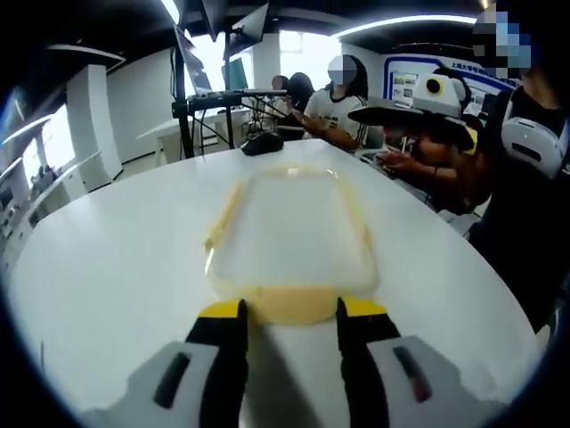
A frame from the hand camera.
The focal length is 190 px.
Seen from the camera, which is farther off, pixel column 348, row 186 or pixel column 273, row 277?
pixel column 348, row 186

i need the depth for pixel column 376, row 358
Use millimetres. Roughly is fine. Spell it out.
fifty millimetres

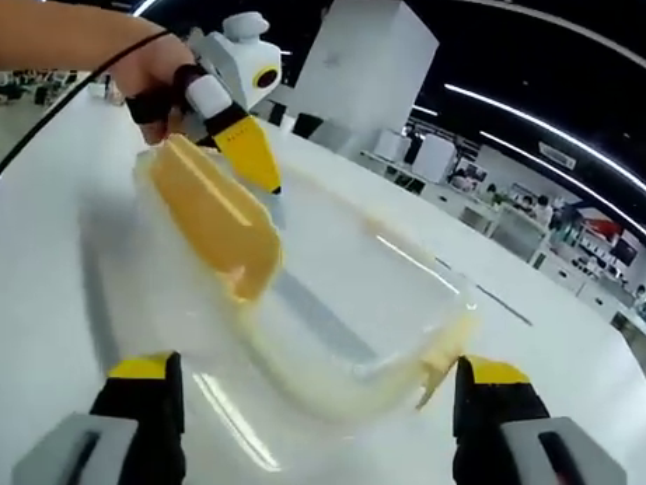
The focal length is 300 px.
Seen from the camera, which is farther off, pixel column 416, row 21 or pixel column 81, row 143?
pixel column 416, row 21

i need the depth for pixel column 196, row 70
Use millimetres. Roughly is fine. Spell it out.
one hundred seventy-five millimetres

